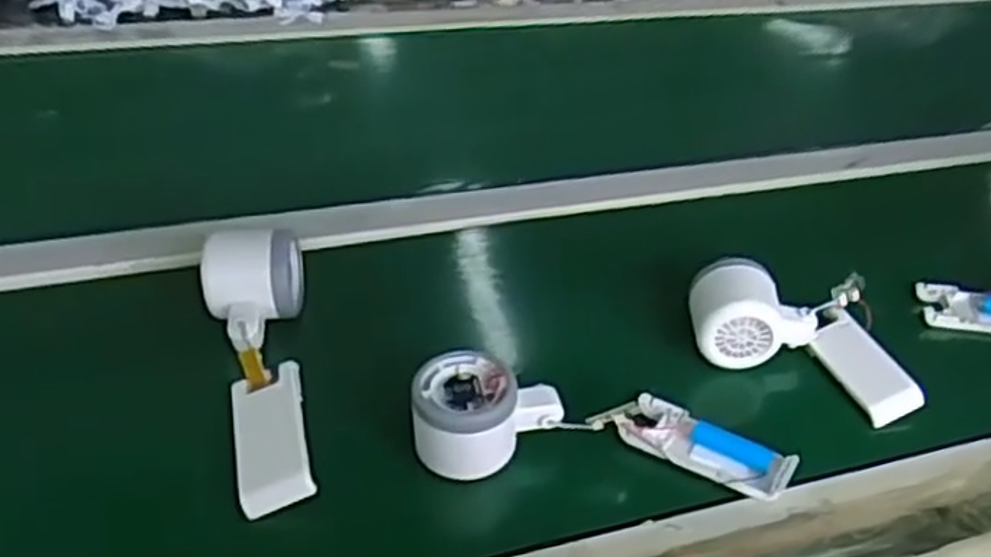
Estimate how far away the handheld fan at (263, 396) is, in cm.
56.2
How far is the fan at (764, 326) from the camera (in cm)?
64.0
